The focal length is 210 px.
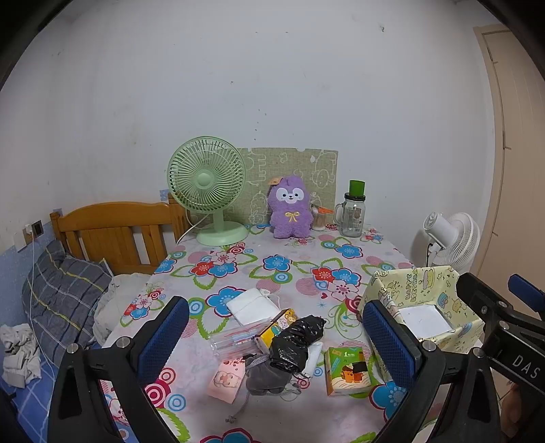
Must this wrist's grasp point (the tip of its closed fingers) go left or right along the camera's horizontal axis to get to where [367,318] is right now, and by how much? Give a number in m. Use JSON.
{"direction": "right", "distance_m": 0.050}

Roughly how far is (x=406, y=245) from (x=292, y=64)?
92.4 centimetres

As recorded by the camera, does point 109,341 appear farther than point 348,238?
No

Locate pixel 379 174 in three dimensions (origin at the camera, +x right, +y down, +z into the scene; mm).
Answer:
(418, -256, 736)

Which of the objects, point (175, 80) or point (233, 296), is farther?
point (175, 80)

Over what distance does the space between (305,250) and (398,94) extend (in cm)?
74.9

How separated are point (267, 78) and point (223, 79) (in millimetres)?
158

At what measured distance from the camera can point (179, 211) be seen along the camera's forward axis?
72.2 cm

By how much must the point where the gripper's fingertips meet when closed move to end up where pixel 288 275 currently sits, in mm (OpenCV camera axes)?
(32, 51, 354)

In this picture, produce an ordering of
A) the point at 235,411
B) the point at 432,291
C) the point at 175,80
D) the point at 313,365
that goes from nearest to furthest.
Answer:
the point at 235,411, the point at 313,365, the point at 432,291, the point at 175,80

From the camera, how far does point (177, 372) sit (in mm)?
238

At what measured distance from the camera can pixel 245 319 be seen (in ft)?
1.09

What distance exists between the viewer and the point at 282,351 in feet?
0.75

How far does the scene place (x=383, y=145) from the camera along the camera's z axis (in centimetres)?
68.9

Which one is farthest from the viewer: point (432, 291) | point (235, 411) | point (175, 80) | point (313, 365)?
point (175, 80)

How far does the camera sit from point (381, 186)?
757 millimetres

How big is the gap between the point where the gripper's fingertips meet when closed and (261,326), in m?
0.19

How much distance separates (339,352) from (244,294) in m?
0.20

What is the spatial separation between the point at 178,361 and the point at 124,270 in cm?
81.4

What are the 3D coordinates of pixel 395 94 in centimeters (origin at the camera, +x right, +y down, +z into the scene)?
(48.8, -58.3, 59.6)

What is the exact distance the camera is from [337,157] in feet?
2.34

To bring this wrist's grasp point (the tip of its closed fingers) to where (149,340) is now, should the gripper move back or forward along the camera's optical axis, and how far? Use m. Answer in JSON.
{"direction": "back", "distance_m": 0.064}

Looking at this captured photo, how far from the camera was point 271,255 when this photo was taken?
1.888 feet

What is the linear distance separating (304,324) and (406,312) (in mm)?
215

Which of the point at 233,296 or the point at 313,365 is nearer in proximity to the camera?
the point at 313,365

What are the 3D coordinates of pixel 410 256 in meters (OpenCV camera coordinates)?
(0.684, 0.093, 0.897)

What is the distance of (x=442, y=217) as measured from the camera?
65.3 cm
